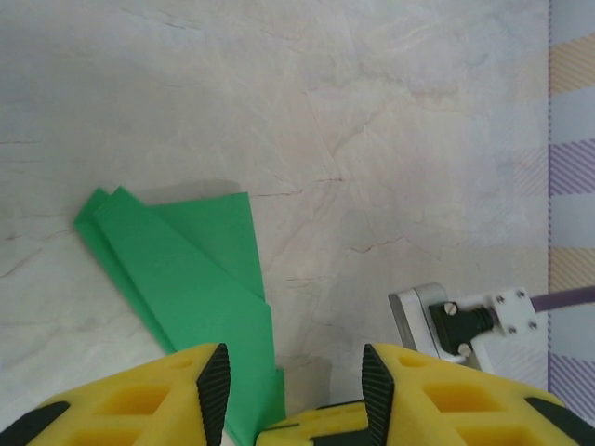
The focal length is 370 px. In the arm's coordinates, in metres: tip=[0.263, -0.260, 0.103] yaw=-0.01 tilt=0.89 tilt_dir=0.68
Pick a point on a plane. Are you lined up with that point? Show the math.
Plane: at (187, 269)
Where the gripper would land if it went straight down: (157, 317)
Error right in the picture ≈ 0.013 m
Error up in the picture ≈ 0.019 m
Picture right, in the arm's axes = (cos(yaw), sin(yaw)) = (cos(-0.01), sin(-0.01)) = (1.000, -0.010)
Picture up, in the arm's axes = (-sin(yaw), cos(yaw)) = (0.010, 1.000)
Move = error right × picture right + error up × picture up = 0.013 × (1.000, -0.010) + 0.019 × (0.010, 1.000) = (0.013, 0.019) m
Target = tip + move = (0.263, -0.260) + (0.013, 0.019) = (0.276, -0.241) m
Length of the move = √(0.013² + 0.019²) = 0.023 m
Lined up (within 0.02 m)? 0.023 ≥ 0.02, so no
